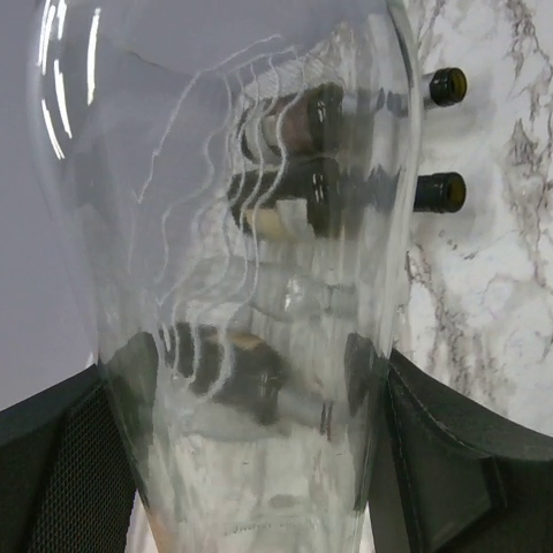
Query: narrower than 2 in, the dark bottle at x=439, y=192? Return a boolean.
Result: true
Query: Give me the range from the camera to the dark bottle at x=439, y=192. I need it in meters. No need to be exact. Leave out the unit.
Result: 0.35
